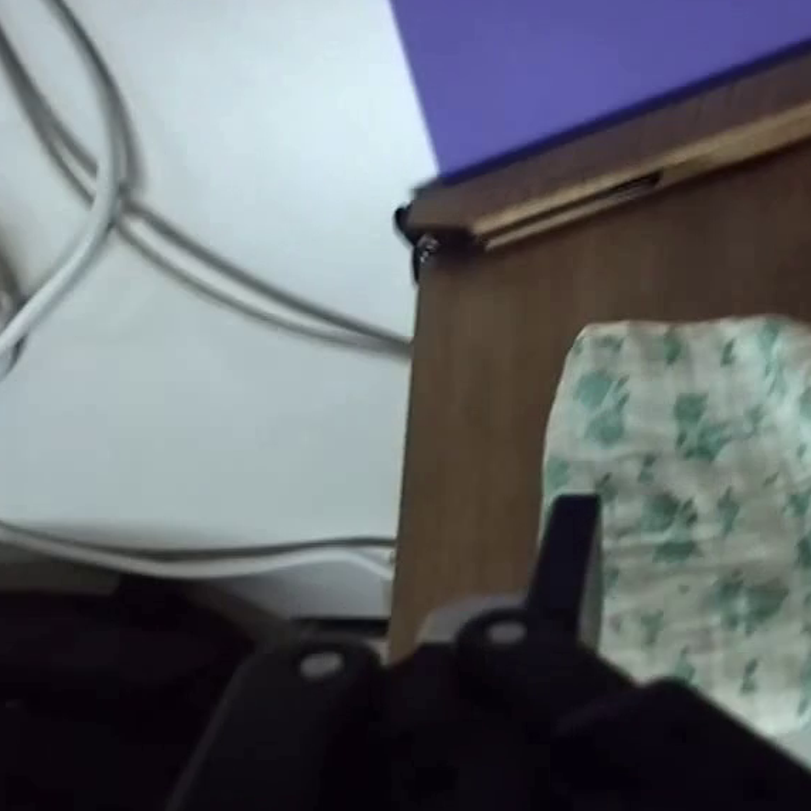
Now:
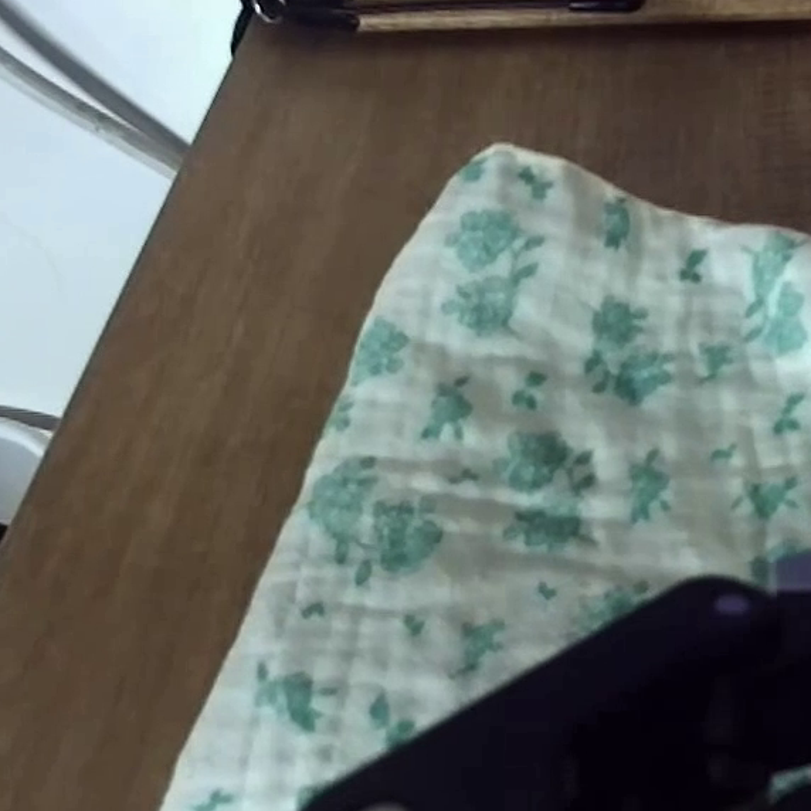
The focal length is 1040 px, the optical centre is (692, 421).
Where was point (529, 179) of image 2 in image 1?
[610, 342]
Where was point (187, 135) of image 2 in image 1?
[406, 338]
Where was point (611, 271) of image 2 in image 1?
[676, 378]
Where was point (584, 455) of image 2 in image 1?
[688, 502]
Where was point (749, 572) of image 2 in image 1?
[797, 550]
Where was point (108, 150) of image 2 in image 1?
[361, 361]
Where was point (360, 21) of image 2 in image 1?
[487, 245]
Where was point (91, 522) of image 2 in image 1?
[430, 609]
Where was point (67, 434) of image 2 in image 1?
[402, 560]
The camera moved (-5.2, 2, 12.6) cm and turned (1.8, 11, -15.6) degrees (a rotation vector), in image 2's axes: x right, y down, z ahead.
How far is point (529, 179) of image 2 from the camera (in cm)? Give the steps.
In image 1: (610, 342)
Lens distortion: small
Without the rotation = (610, 342) rotated by (-1.8, -11, 15.6) degrees = (427, 325)
Parallax in y = 325 - 179 = 146 px
Pixels from centre = 325 - 421 = -96 px
Depth = (focal length * move down - pixels from centre * move ahead) / parallax = (1040 * 2 - (-96) * 12.6) / 146 = (2080 - (-1209.6)) / 146 = 3289.6 / 146 = 22.5 cm
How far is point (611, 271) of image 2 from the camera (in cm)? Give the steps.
In image 1: (676, 378)
Lens distortion: small
Without the rotation = (676, 378) rotated by (-1.8, -11, 15.6) degrees = (484, 380)
Parallax in x = 484 - 611 = -127 px
Pixels from centre = 484 - 692 = -208 px
Depth = (focal length * move right - pixels from centre * move ahead) / parallax = (1040 * (-5.2) - (-208) * 12.6) / (-127) = (-5408 - (-2620.8)) / (-127) = -2787.2 / (-127) = 21.9 cm
